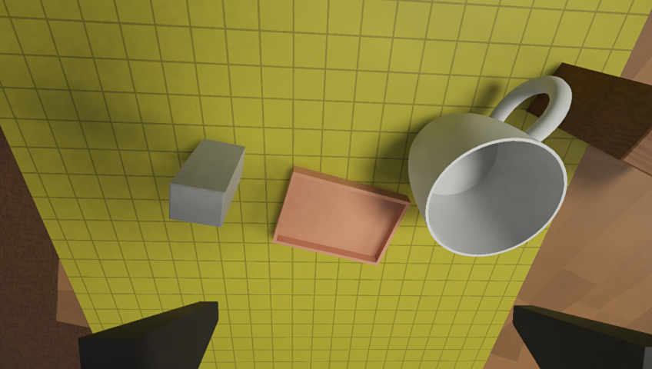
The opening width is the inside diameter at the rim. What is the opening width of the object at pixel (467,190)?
7.8 centimetres

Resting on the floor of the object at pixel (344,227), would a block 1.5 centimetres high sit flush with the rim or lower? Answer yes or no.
no

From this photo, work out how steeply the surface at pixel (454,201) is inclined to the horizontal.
77°

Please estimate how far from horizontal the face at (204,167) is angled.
90°

